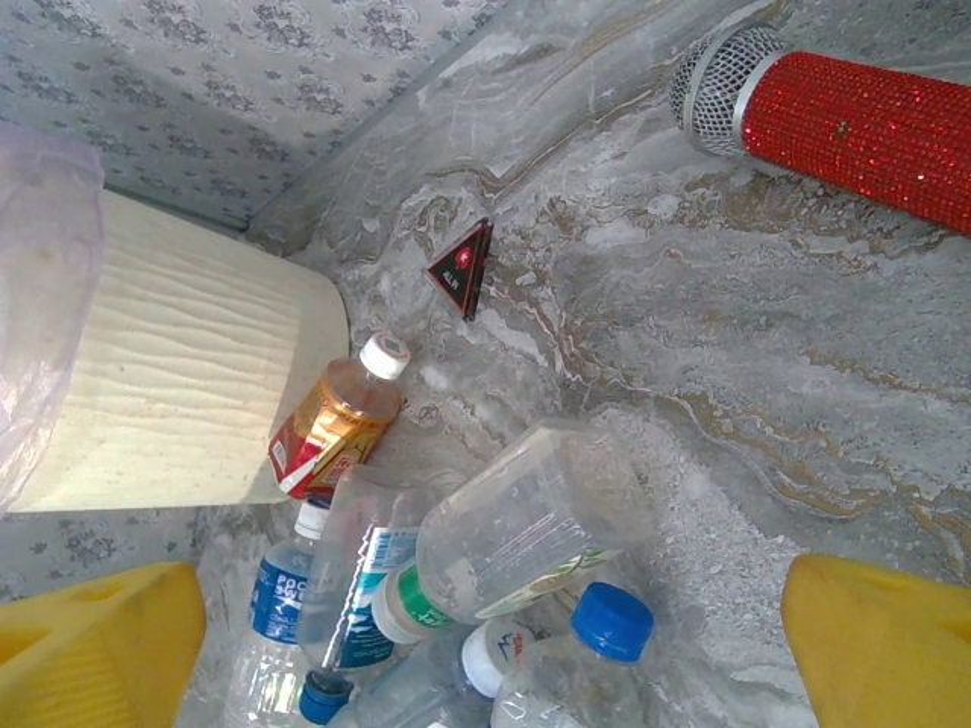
- If this image were a map with north pointing down, which of the blue cap at pixel x=612, y=621 or the long red glitter bar would lie further north?
- the blue cap
- If this photo were flipped vertically, would the long red glitter bar appear on the right or left side of the gripper?
- right
- Which side of the blue cap at pixel x=612, y=621, left or right in the camera view, faces away from the long red glitter bar?
- left
